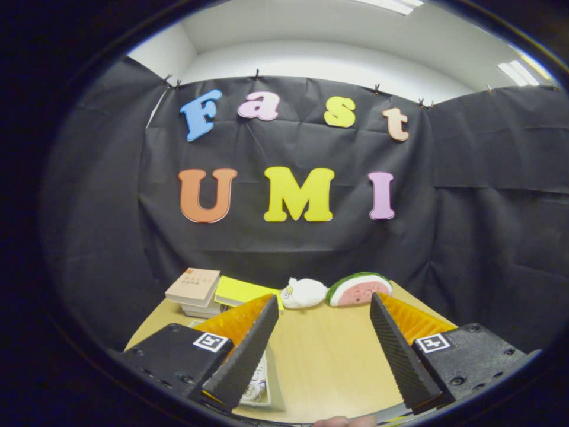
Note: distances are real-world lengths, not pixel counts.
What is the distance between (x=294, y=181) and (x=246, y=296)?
24.34 inches

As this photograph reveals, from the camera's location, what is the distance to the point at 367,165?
918 millimetres

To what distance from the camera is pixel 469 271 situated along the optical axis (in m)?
0.599

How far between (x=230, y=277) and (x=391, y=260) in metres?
0.898

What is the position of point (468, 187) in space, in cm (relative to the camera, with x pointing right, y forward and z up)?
(97.3, 66.0, 17.8)

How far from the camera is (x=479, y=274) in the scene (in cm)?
52.5

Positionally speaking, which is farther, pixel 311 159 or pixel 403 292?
pixel 311 159

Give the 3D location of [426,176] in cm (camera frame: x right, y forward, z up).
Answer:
(86.3, 92.6, 28.0)

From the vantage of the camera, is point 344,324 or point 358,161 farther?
point 358,161

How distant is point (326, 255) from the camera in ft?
3.026

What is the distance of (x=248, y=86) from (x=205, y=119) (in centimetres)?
32.6

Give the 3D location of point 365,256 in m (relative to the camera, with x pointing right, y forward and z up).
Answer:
(0.429, 0.942, -0.269)

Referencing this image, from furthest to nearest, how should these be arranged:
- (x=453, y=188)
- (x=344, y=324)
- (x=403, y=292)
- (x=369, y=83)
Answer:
(x=369, y=83) > (x=453, y=188) > (x=403, y=292) > (x=344, y=324)

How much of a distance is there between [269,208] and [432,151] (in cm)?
113.2

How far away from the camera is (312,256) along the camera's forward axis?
91.8 centimetres

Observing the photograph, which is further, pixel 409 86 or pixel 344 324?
pixel 409 86

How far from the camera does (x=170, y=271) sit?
0.868 metres

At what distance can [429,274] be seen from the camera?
910 mm

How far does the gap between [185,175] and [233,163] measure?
27.0 cm

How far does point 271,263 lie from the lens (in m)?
0.909

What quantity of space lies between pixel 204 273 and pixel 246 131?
782 millimetres

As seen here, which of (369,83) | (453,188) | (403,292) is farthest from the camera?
(369,83)

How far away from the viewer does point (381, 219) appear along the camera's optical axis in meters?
0.931
